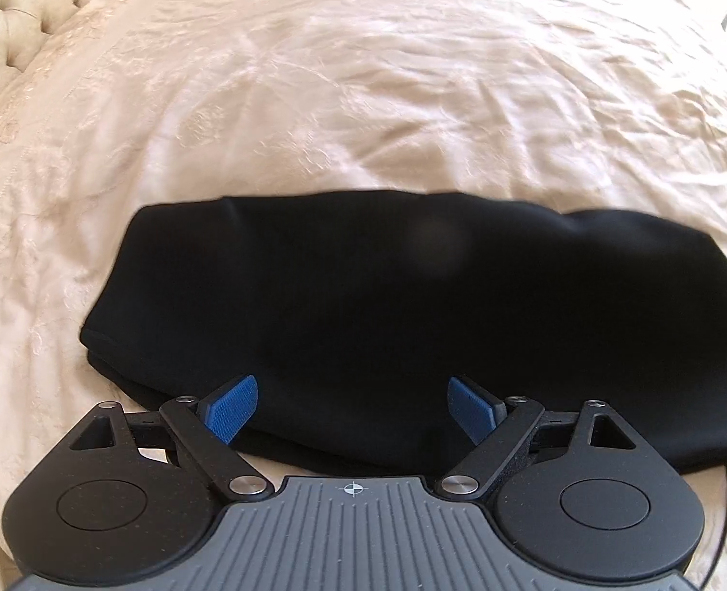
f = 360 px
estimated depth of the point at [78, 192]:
27 cm.
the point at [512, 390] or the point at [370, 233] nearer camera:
The point at [512, 390].
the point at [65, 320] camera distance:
22 cm.
